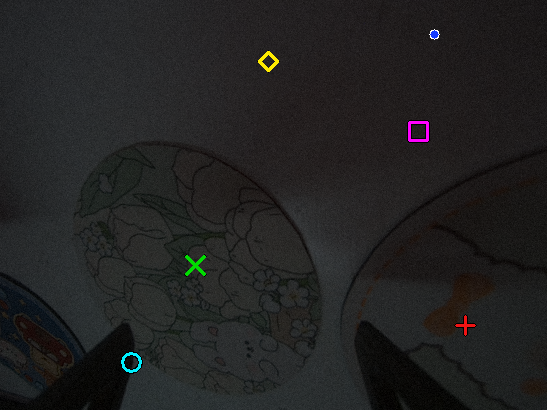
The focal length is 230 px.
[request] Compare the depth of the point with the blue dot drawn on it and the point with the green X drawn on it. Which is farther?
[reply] The point with the green X drawn on it, I'd say.
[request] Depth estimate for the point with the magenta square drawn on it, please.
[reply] Looks like 9.7 cm.
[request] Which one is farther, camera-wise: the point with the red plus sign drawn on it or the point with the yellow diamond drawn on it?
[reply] It would be the point with the red plus sign drawn on it.
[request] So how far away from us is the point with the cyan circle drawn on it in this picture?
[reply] Approximately 8.8 cm.
